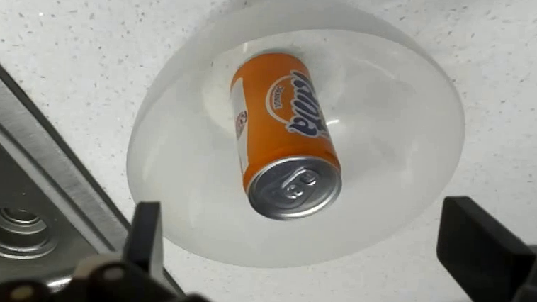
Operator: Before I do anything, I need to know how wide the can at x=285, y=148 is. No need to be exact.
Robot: Looks like 5 cm.
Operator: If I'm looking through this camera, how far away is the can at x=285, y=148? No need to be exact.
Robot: About 28 cm.
